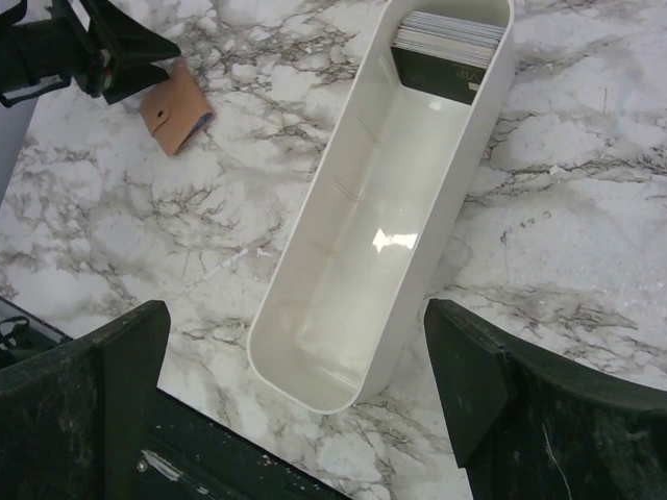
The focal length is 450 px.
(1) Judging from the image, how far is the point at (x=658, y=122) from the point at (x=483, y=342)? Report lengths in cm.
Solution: Approx. 33.6 cm
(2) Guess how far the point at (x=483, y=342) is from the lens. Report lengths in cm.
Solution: Approx. 10.5 cm
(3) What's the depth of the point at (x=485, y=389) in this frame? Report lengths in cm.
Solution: Approx. 10.1 cm
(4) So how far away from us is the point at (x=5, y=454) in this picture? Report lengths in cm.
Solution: Approx. 6.8 cm
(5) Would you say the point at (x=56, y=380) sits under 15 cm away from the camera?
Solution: Yes
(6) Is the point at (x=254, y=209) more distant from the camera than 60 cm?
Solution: No
